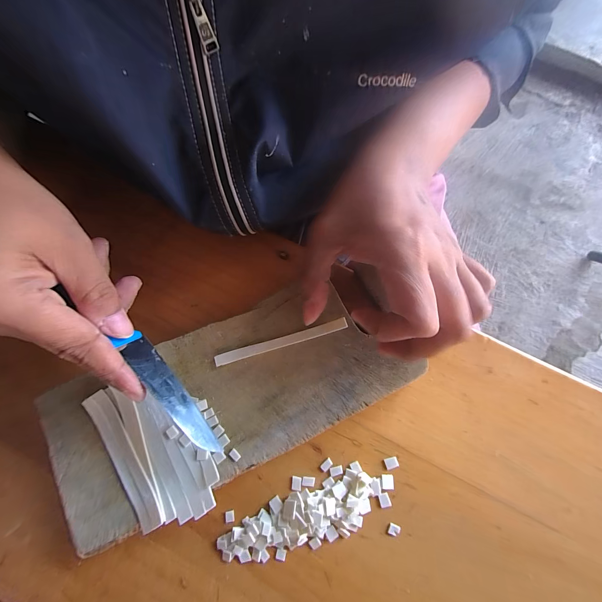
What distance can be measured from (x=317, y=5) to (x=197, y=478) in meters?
0.28

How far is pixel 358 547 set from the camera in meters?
0.18

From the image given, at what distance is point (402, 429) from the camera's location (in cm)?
19.8

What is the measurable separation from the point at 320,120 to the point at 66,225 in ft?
0.51

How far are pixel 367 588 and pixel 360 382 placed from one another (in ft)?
0.42

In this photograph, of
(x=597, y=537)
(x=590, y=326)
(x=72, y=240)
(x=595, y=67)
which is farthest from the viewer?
(x=595, y=67)

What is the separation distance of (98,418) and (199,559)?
0.371 ft

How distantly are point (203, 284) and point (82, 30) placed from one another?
145 mm

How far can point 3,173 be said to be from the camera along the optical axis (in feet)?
0.46

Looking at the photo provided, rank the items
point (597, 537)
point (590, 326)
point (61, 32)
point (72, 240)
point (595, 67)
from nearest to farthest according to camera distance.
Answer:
point (61, 32) < point (72, 240) < point (597, 537) < point (590, 326) < point (595, 67)

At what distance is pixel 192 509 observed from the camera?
0.17 meters

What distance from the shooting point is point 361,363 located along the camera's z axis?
0.19m

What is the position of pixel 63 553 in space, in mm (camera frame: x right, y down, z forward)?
(-158, 167, 188)

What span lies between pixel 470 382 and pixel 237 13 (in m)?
0.27

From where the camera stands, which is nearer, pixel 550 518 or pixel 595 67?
pixel 550 518

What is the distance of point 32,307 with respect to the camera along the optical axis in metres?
0.13

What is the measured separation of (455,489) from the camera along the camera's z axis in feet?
0.62

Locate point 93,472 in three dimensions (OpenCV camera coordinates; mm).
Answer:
(-134, 111, 183)

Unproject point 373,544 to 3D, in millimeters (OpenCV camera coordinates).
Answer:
(48, 159, 184)

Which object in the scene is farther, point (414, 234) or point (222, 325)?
point (222, 325)

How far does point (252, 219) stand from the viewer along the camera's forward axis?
188mm

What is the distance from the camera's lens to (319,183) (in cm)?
20.6

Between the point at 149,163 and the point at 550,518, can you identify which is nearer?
the point at 149,163
